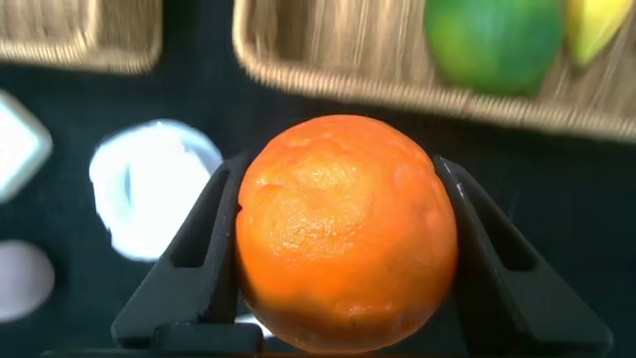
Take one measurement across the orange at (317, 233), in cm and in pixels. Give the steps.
Actual size ≈ 6.0 cm
Edge pixels: (236, 236), (456, 230)
Size in the image = √((456 - 236)² + (236 - 230)²) = 220 px
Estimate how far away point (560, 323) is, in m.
0.07
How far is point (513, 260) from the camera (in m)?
0.08
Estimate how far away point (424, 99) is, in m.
0.17
